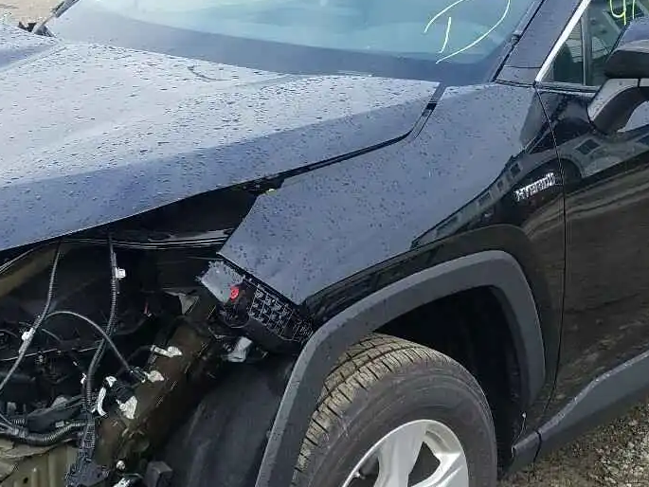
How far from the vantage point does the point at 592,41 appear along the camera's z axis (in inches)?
119

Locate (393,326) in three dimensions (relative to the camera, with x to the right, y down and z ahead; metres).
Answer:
(0.16, 0.20, 2.75)

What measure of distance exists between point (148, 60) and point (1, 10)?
12.8m

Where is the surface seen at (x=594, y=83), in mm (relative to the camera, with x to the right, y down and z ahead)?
(683, -403, 2968)

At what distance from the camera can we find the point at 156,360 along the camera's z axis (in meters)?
2.26

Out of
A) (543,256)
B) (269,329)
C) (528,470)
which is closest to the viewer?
(269,329)

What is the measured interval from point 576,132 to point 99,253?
122 cm

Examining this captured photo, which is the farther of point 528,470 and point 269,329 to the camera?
point 528,470

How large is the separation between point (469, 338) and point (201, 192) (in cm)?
95

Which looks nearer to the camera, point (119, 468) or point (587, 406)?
point (119, 468)

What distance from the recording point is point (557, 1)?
299 cm

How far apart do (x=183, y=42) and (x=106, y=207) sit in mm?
1176

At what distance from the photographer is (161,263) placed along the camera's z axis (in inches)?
92.5

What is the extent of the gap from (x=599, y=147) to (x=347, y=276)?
93 centimetres

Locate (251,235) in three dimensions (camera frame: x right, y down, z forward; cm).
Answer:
(-14, -2, 225)

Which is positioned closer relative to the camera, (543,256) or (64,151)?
(64,151)

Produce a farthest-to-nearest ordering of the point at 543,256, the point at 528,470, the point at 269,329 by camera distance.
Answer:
the point at 528,470 > the point at 543,256 > the point at 269,329

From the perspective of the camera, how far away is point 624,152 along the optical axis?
3008mm

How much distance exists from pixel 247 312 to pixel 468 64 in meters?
1.02

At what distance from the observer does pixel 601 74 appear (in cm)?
299

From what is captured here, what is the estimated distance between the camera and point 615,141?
297cm

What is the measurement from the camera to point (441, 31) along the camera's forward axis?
303 centimetres

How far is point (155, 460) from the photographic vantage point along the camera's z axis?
2.30m
